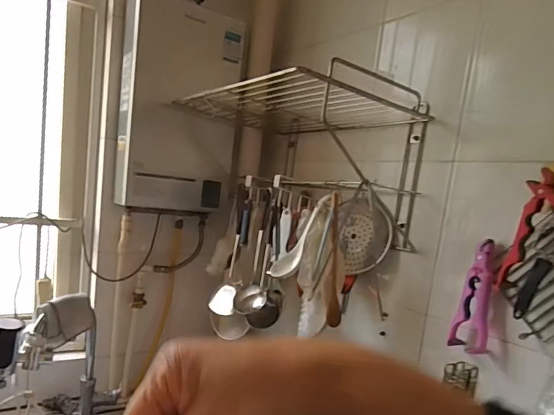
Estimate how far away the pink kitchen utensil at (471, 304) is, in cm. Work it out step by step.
Opposite edges: (486, 240), (475, 355)
Actual size: about 21.4 cm
Size in the image = sqrt((486 - 475)^2 + (355 - 240)^2) = 116 px
Focal length: about 450 px
Distance = focal length * actual size / size in the image = 450 * 21.4 / 116 = 83.0 cm
